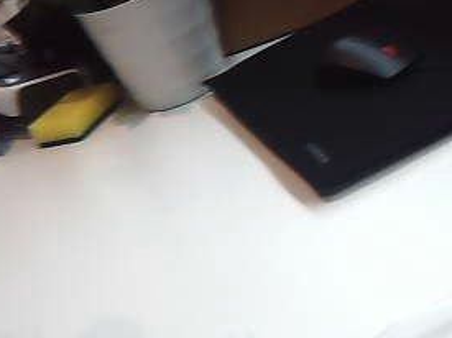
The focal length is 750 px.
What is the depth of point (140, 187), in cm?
74.7
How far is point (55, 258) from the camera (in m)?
0.684
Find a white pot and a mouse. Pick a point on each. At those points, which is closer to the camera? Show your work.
White pot: at (156, 38), depth: about 85.9 cm
Mouse: at (357, 58), depth: about 70.1 cm
Depths: 70.1 < 85.9
Closer to the camera: mouse
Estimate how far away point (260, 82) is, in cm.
79.6
